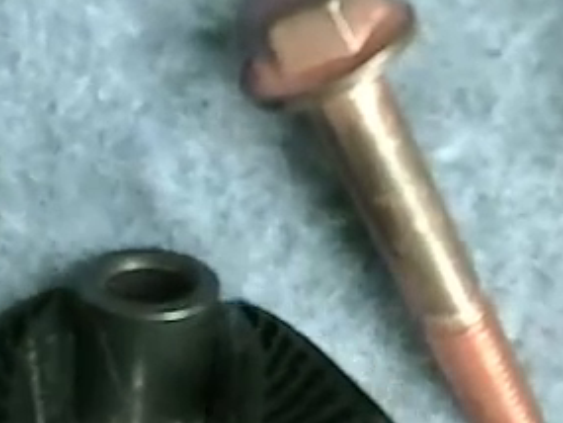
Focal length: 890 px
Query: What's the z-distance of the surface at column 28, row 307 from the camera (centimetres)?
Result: about 11 centimetres
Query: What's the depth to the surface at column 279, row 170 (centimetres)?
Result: about 11 centimetres
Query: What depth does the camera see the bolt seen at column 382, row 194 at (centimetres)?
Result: about 10 centimetres
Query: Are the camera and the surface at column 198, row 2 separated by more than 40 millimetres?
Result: yes
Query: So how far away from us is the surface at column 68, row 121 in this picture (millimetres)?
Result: about 105 millimetres
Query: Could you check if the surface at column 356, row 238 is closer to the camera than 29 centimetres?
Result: yes
